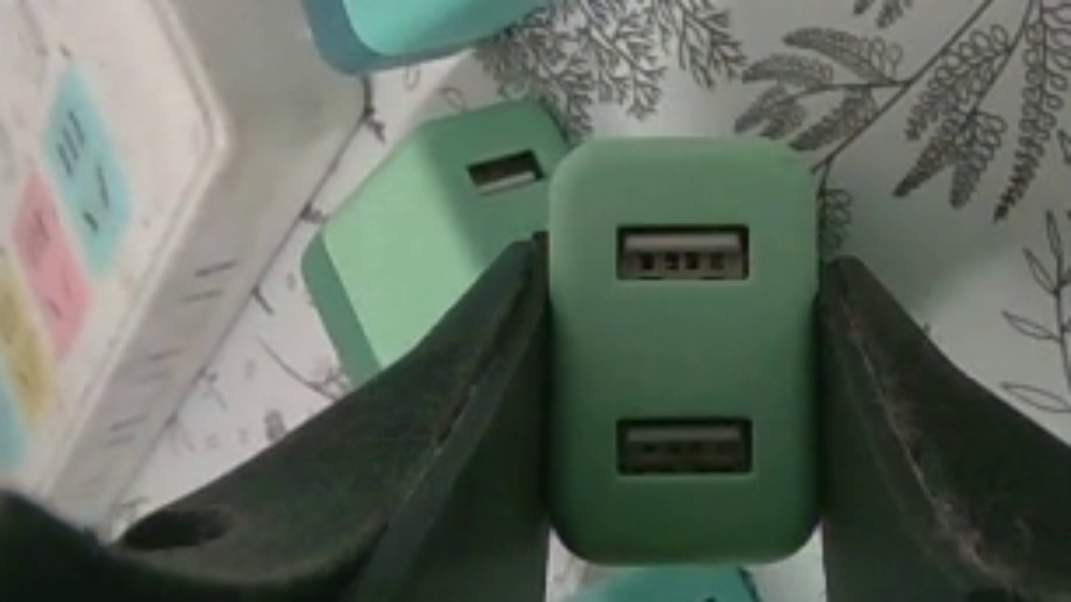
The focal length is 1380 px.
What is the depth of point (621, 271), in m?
0.130
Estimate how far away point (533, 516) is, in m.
0.108
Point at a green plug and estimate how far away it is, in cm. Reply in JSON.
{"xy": [684, 400], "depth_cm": 12.8}
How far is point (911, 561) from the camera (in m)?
0.068
